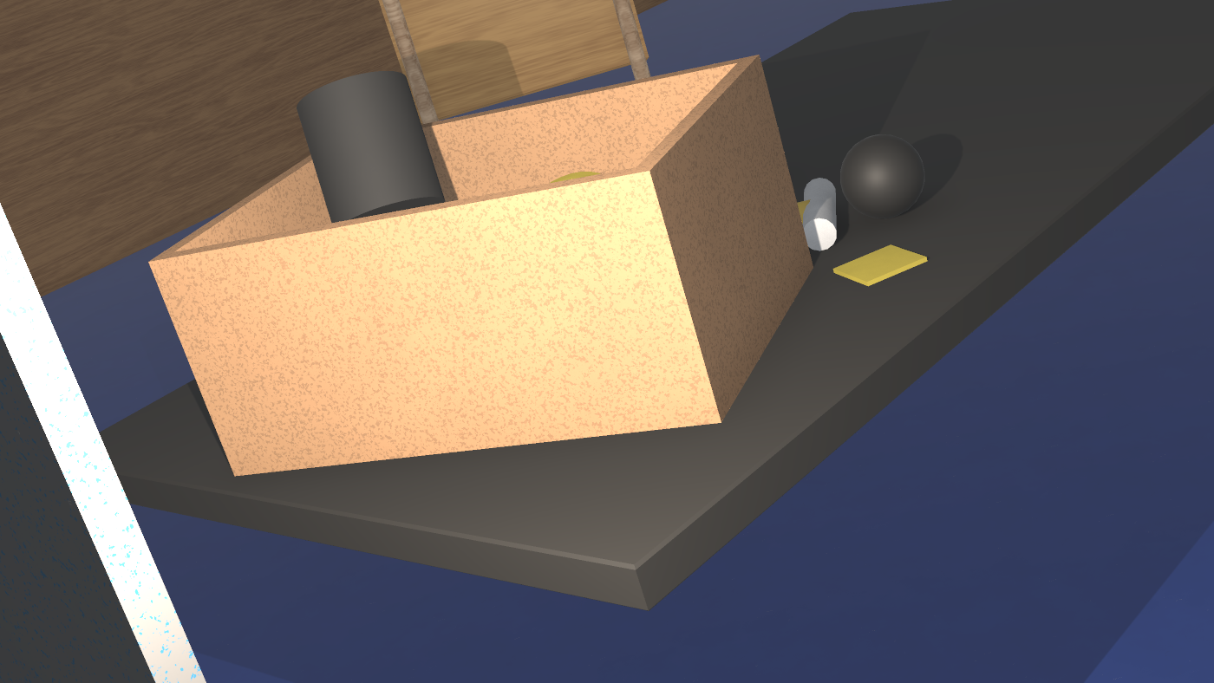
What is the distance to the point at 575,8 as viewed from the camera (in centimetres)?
282.4

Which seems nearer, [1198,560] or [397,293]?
[397,293]

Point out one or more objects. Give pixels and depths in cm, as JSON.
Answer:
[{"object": "mug", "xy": [368, 146], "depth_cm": 118.8}]

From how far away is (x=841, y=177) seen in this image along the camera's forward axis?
4.272ft

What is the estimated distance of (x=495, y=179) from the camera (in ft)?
4.265

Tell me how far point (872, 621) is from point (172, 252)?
3.566 ft

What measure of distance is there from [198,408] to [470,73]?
1589mm

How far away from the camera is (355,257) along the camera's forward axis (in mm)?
1074

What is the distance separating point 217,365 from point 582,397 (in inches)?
10.81

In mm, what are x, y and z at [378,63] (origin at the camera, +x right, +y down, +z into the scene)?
(-784, -954, 5622)

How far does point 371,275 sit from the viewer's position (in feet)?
3.530

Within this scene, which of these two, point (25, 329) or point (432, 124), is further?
point (432, 124)

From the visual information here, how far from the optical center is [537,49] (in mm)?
2847

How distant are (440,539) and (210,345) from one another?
25.4 centimetres

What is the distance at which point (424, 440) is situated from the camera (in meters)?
1.119

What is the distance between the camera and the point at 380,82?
120.1cm

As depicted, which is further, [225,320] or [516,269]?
[225,320]

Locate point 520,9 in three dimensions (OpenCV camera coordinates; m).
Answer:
(-0.149, -0.572, 2.823)
